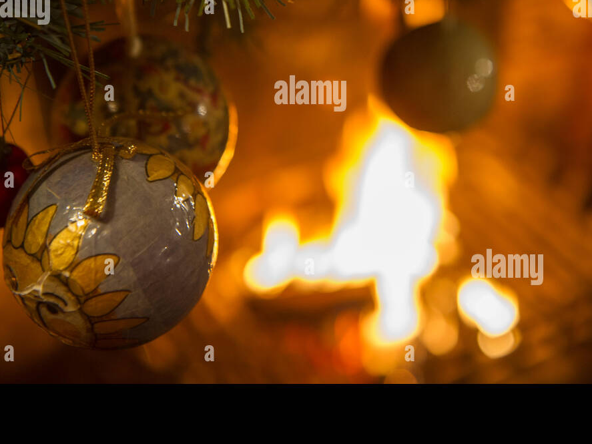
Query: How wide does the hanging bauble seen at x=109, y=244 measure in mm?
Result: Approx. 75 mm.
